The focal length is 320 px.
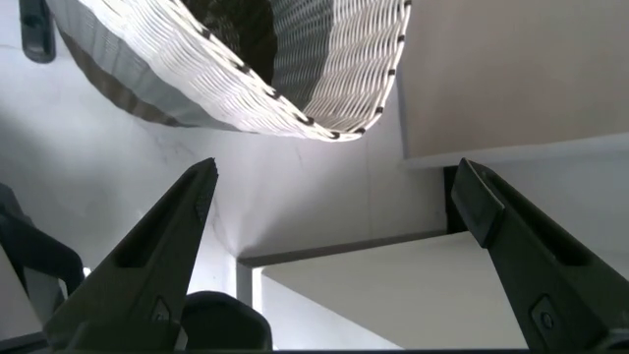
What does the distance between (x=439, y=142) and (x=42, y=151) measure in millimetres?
944

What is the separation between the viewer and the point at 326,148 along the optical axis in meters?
0.85

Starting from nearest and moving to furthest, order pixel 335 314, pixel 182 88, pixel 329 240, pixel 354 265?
pixel 182 88 < pixel 335 314 < pixel 354 265 < pixel 329 240

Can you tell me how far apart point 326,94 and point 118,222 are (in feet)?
1.47

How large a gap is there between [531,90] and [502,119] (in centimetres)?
9.0

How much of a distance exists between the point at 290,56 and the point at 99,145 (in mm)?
376

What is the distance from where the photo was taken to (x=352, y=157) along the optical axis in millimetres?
904

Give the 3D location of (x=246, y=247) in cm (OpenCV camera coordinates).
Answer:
(-14.8, 16.2, 72.3)

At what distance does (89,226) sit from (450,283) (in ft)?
2.14

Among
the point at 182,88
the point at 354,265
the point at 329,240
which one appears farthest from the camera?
the point at 329,240

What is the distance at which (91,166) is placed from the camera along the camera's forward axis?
561 millimetres

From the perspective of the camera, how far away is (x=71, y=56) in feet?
1.78

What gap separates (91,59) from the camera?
46.6cm

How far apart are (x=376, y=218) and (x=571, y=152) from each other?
19.30 inches

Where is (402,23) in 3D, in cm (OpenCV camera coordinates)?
(10.4, -17.4, 36.2)

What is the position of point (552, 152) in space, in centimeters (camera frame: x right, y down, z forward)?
(54.9, -5.2, 71.7)

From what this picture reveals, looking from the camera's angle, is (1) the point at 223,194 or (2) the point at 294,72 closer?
(2) the point at 294,72

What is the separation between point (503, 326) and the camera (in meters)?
0.42

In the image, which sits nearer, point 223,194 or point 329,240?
point 223,194

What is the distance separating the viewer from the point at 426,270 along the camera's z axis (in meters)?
0.65

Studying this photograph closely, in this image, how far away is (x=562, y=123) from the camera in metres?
0.73

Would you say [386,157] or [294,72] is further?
[386,157]

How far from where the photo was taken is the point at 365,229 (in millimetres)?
923
